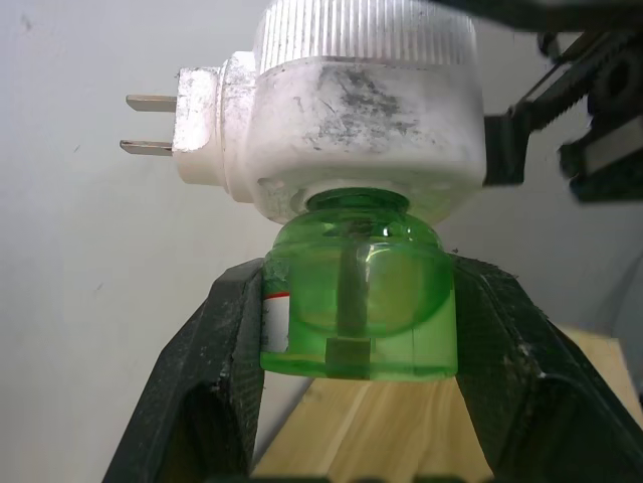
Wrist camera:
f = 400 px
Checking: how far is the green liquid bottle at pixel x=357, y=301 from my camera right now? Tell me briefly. 72 mm.
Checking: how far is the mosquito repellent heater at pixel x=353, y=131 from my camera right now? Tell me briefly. Roughly 65 mm.
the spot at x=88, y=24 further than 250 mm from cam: no
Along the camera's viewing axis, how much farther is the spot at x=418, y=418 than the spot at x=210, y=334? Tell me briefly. by 285 mm
